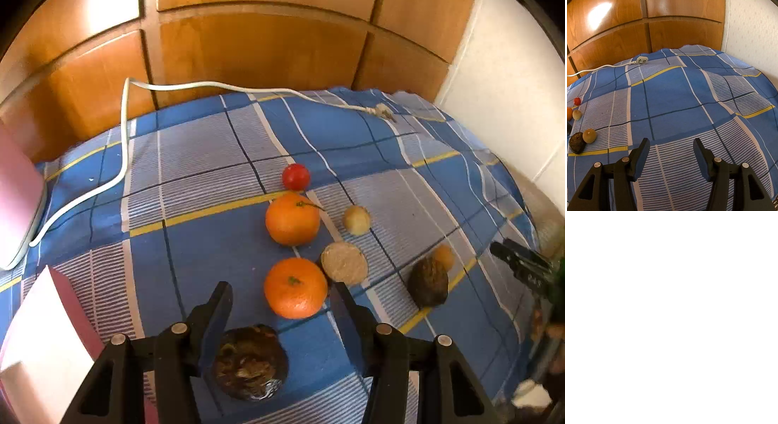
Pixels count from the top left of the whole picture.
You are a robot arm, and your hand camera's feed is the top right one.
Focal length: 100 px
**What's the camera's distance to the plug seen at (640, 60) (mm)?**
Roughly 280 mm.

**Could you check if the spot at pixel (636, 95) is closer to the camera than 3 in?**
No

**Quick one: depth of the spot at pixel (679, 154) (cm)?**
11.8 cm.

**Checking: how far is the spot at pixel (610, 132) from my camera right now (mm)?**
142 mm.

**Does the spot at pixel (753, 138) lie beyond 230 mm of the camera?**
No

